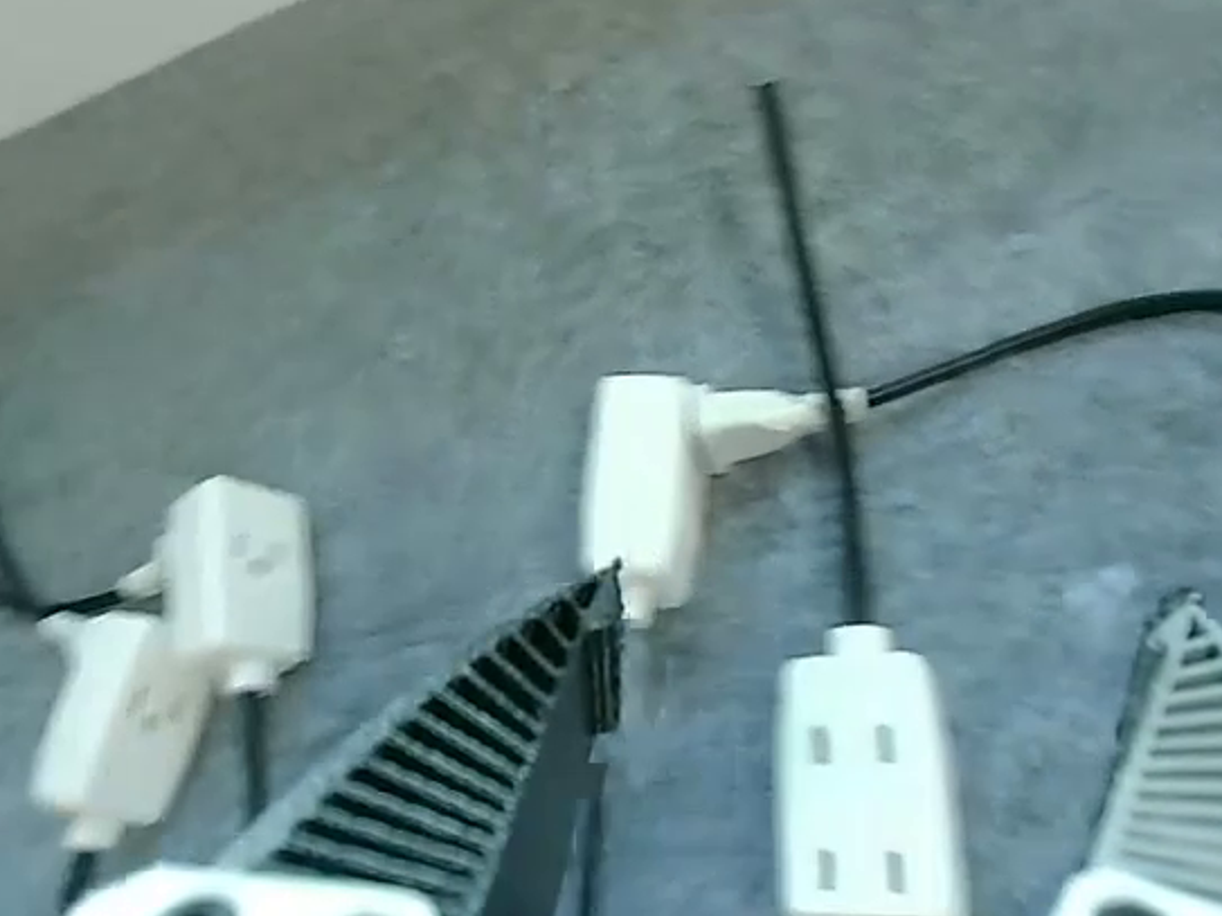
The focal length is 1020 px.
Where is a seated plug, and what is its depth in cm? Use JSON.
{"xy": [768, 421], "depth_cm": 26.5}
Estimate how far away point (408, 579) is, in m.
0.297
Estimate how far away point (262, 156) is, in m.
0.451
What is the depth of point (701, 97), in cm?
36.4
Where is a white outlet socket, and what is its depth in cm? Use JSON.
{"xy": [858, 791], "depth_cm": 20.0}
